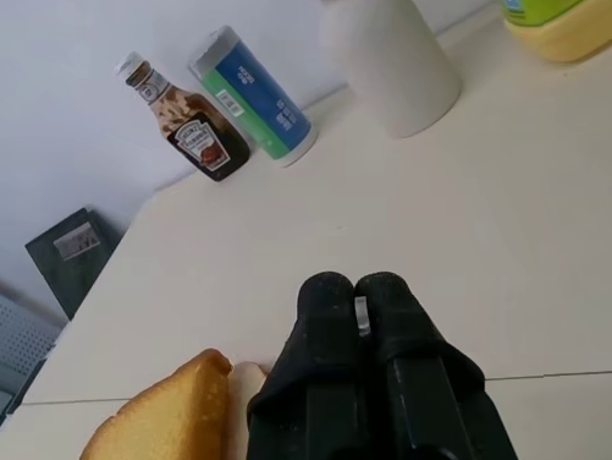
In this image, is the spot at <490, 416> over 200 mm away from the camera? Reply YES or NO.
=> NO
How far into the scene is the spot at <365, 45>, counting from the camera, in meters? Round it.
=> About 0.36 m.
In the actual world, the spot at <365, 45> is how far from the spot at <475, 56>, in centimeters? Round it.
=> 12 cm
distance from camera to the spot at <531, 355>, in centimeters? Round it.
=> The camera is 22 cm from the spot at <531, 355>.
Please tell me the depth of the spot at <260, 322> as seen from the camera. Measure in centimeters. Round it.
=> Roughly 38 cm.
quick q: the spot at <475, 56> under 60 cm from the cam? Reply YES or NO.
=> YES
